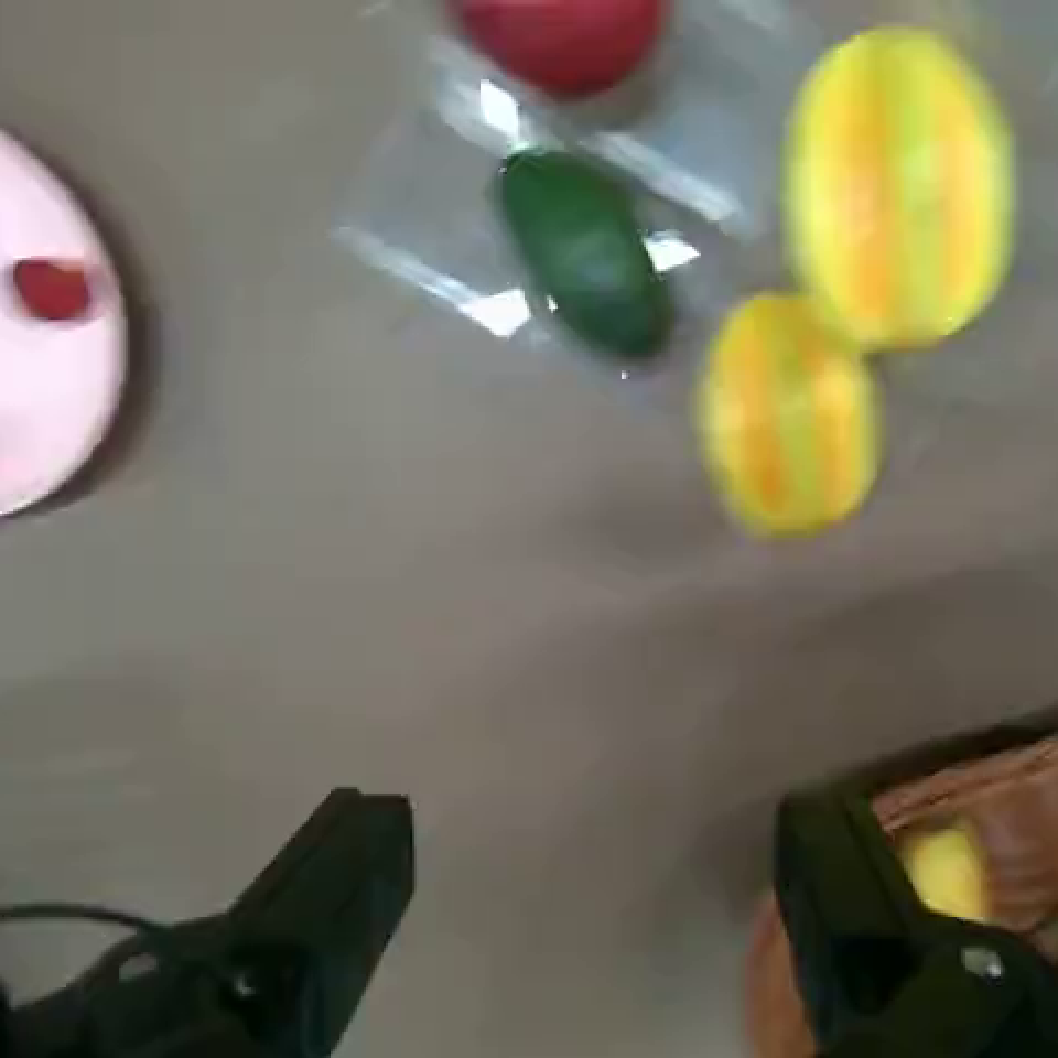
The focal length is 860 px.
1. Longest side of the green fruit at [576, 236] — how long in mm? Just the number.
89
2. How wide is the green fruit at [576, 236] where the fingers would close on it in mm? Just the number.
47
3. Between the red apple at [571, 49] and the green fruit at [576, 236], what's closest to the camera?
red apple
